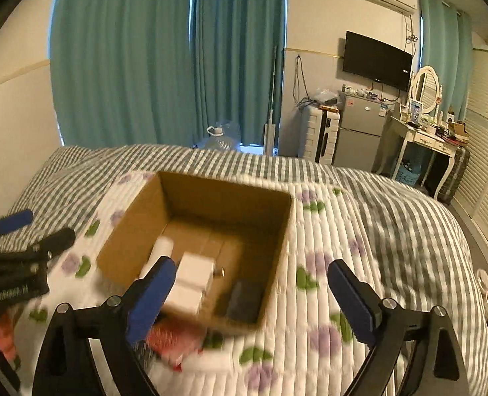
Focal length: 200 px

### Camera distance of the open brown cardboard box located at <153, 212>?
318 millimetres from the camera.

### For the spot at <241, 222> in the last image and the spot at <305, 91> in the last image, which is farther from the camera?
The spot at <305, 91> in the last image is farther.

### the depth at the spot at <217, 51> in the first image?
Close to 1694 millimetres.

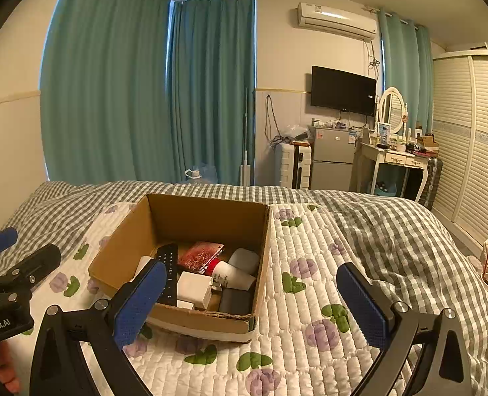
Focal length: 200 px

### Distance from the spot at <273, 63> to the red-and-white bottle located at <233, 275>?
2112 millimetres

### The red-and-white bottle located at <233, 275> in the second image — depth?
I'd say 287 millimetres.

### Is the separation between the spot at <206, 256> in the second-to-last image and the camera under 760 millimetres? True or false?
true

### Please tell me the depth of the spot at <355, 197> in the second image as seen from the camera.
Close to 470 millimetres.

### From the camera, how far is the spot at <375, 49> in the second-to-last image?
About 1211 millimetres.

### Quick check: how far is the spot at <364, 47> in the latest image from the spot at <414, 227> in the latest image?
roughly 2352 millimetres

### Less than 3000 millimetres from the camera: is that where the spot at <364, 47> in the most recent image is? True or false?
true

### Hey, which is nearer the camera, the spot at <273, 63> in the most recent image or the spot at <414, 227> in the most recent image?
The spot at <414, 227> in the most recent image is closer to the camera.

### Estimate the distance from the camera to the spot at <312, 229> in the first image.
It's about 341 millimetres away.

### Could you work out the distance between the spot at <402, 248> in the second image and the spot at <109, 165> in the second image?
1516 millimetres or so.

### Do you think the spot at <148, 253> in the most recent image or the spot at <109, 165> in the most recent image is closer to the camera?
Looks like the spot at <148, 253> in the most recent image.

